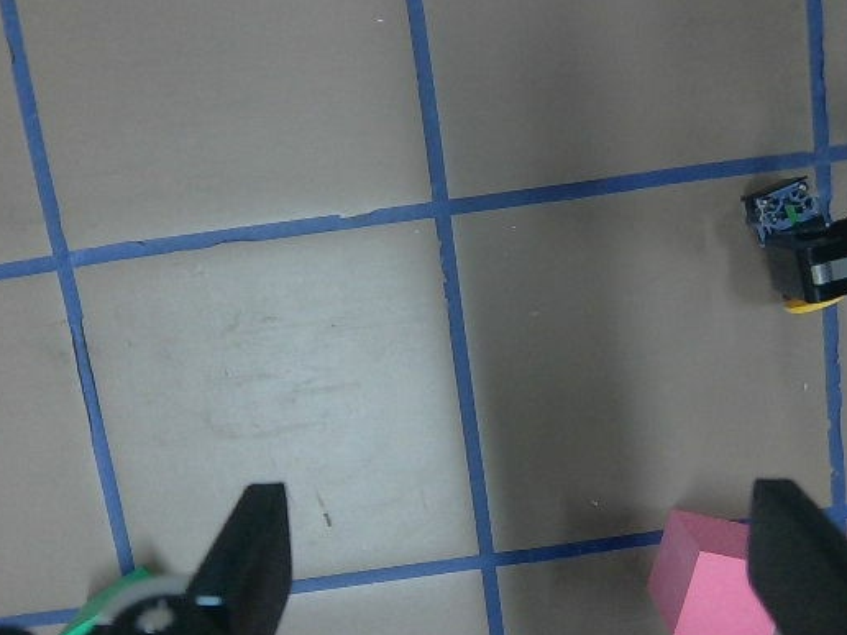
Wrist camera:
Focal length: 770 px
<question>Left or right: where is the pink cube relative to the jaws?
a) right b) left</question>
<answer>a</answer>
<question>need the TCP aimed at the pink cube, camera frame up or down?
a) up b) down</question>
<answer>b</answer>
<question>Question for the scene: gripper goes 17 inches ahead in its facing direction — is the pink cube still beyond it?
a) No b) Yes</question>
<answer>a</answer>
